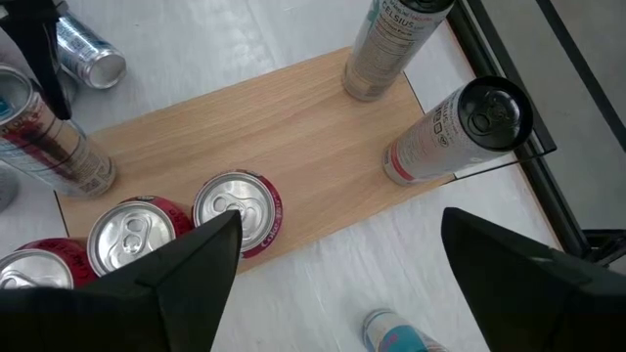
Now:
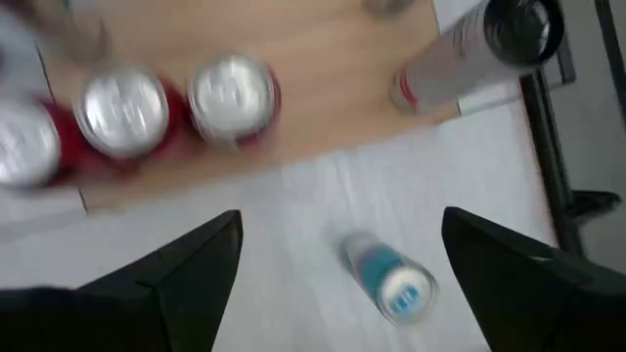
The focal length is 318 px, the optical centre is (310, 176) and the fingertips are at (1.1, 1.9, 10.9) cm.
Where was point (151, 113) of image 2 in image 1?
[159, 239]
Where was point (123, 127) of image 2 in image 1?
[133, 257]
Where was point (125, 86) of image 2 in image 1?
[134, 218]
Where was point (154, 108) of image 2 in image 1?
[162, 234]
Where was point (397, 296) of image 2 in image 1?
out of view
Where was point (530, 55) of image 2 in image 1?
[505, 141]
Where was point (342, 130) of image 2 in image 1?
[344, 211]
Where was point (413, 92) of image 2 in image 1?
[405, 169]
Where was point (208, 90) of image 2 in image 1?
[211, 210]
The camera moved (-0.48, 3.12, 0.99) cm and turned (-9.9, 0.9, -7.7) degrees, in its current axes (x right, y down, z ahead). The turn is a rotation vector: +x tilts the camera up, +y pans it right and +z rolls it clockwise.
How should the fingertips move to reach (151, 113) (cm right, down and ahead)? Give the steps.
Match in image 1: (159, 239)
Lens distortion: small
Without the rotation = (159, 239) rotated by (9.9, -0.9, 7.7) degrees = (152, 163)
Shift in y = 163 - 113 = 50 px
Pixels from centre = 163 - 176 = -13 px
Depth = (focal length * move down - pixels from centre * move ahead) / shift = (318 * 3.12 - (-13) * 0.99) / 50 = (992.16 - (-12.87)) / 50 = 1005.03 / 50 = 20.1 cm
Right of the camera = (x - centre x) * depth / focal length = (151 - 310) * 20.1 / 318 = -10.1 cm
Down from the camera = (y - centre y) * depth / focal length = (113 - 176) * 20.1 / 318 = -4.0 cm
From the fingertips = (right, down, depth) - fingertips = (-10.1, -4.0, 20.1) - (1.1, 1.9, 10.9) = (-11.2, -5.9, 9.2) cm
Between the fingers? no
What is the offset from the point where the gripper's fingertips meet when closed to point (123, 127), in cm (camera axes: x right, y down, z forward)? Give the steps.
Match in image 1: (133, 257)
Lens distortion: small
Without the rotation = (133, 257) rotated by (9.9, -0.9, 7.7) degrees = (125, 177)
Shift in y = 177 - 127 = 50 px
Pixels from centre = 177 - 176 = 1 px
Depth = (focal length * move down - pixels from centre * move ahead) / shift = (318 * 3.12 - 1 * 0.99) / 50 = (992.16 - 0.99) / 50 = 991.17 / 50 = 19.8 cm
Right of the camera: about -11.8 cm
Down from the camera: about -3.0 cm
From the fingertips = (right, down, depth) - fingertips = (-11.8, -3.0, 19.8) - (1.1, 1.9, 10.9) = (-12.9, -4.9, 8.9) cm
Between the fingers? no
